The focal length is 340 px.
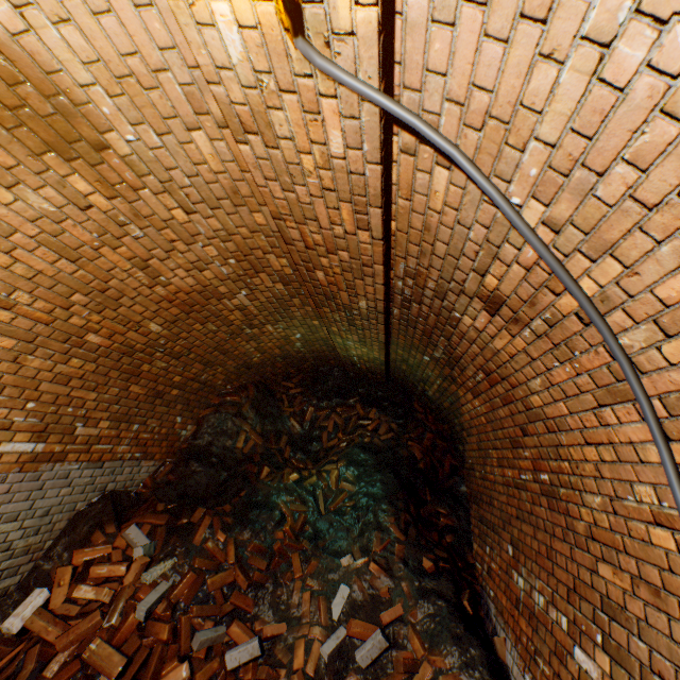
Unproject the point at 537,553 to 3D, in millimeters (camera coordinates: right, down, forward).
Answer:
(1650, 1783, 2846)

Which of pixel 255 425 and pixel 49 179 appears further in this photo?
pixel 255 425

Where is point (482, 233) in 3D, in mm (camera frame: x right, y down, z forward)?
(746, -558, 1775)

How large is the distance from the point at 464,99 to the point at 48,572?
523 centimetres

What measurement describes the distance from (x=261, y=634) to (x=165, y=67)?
4721 mm

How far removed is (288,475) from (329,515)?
0.84 metres

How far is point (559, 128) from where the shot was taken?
113cm

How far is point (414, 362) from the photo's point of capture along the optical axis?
4699mm

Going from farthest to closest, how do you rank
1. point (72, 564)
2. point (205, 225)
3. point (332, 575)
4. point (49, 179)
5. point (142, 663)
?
point (332, 575) → point (72, 564) → point (142, 663) → point (205, 225) → point (49, 179)

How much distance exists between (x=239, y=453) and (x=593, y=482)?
478 centimetres

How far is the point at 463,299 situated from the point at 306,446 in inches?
186

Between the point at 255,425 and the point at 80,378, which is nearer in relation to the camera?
the point at 80,378

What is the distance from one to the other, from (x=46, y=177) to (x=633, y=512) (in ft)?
12.1

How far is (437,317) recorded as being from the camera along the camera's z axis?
3002 millimetres

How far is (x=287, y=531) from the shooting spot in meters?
4.21

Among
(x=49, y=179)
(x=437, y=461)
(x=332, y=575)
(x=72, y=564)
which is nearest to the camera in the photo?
(x=49, y=179)

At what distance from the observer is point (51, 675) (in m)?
2.66

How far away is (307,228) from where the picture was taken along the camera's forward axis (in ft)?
7.86

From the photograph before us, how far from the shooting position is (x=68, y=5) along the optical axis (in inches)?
53.9

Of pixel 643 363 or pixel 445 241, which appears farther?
pixel 445 241

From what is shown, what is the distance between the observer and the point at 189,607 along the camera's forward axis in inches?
131

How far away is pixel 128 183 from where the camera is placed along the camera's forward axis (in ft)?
7.16

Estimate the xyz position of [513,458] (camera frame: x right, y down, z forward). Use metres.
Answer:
(1.63, 1.11, 3.19)
